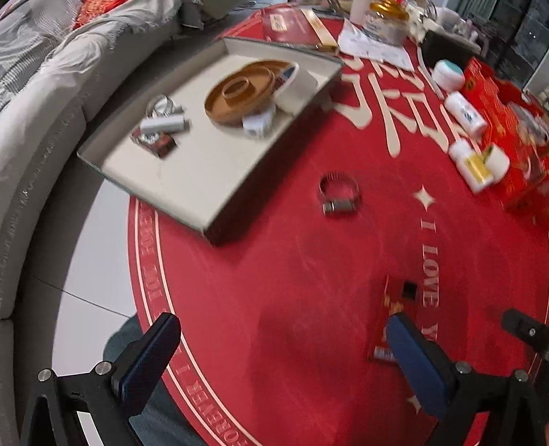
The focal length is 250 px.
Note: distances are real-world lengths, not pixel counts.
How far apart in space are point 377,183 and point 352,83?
181 millimetres

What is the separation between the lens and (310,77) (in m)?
0.222

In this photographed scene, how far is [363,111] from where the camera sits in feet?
0.893

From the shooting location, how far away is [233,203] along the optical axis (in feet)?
0.611

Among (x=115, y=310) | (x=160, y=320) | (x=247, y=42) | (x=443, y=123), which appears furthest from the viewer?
(x=115, y=310)

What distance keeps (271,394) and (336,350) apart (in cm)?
5.9

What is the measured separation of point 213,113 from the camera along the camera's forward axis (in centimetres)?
24.4

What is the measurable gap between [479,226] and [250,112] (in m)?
0.277

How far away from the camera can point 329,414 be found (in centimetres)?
13.8

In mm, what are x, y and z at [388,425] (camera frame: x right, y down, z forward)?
(91, 159, 130)

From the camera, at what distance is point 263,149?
23.4 centimetres

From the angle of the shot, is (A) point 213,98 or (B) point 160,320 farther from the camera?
(A) point 213,98

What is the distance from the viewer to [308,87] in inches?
8.72

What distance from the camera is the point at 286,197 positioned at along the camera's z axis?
0.707ft

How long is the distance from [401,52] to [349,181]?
1.370 ft

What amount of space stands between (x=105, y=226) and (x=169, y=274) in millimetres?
690

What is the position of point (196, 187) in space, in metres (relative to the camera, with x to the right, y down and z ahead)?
(-0.071, -0.033, 0.217)

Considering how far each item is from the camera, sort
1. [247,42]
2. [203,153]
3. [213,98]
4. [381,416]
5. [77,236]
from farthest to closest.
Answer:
1. [77,236]
2. [247,42]
3. [213,98]
4. [203,153]
5. [381,416]

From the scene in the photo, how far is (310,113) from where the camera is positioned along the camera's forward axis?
0.817 ft

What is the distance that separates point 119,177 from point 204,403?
232 millimetres

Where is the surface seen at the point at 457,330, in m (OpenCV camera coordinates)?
(0.166, 0.093, 0.161)

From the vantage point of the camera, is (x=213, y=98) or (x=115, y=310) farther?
(x=115, y=310)

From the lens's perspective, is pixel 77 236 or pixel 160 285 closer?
pixel 160 285
